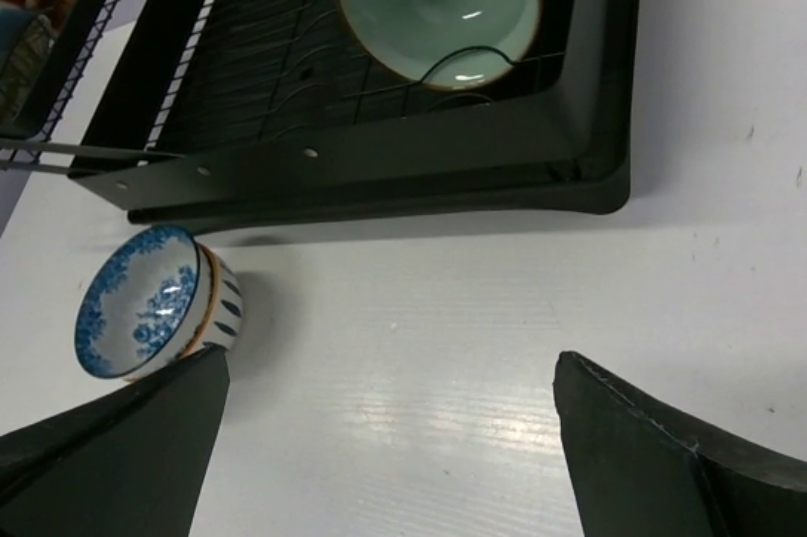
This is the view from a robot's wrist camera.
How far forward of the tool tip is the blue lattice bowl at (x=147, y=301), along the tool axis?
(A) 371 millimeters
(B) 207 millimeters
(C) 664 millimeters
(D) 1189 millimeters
B
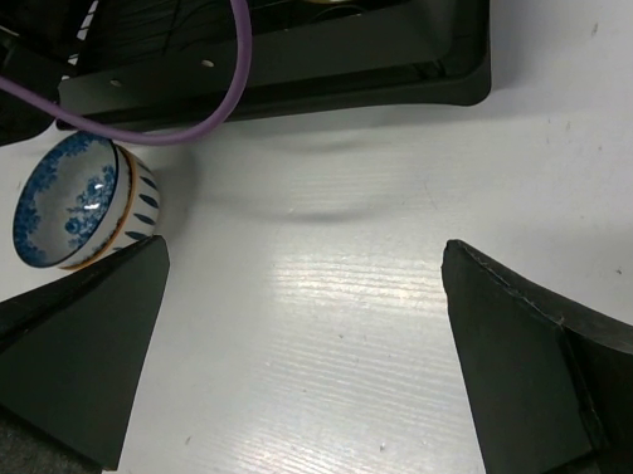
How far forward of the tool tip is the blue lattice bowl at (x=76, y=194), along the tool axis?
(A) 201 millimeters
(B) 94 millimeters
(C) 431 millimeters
A
